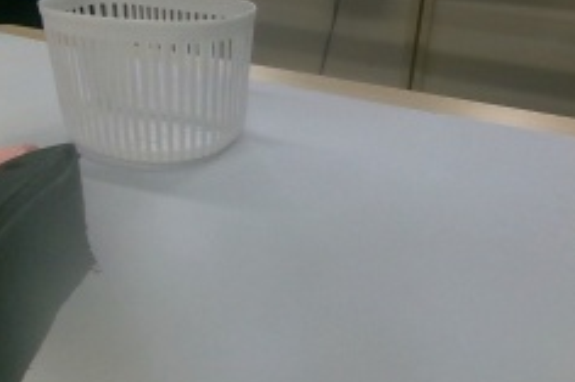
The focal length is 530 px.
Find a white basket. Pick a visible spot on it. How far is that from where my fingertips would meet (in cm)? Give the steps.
Where the fingertips would meet: at (330, 166), depth ≈ 11.2 cm
White basket: at (147, 45), depth ≈ 29.9 cm
Ahead = object depth - fingertip depth = 29.9 - 11.2 = 18.7 cm
Right of the fingertips ≈ -8.8 cm
Down from the fingertips ≈ -5.5 cm
Distance = √(ahead² + right² + down²) = √(18.7² + (-8.8)² + (-5.5)²) = 21.4 cm
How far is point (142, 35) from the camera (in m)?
0.297
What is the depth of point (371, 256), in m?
0.263
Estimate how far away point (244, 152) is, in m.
0.358
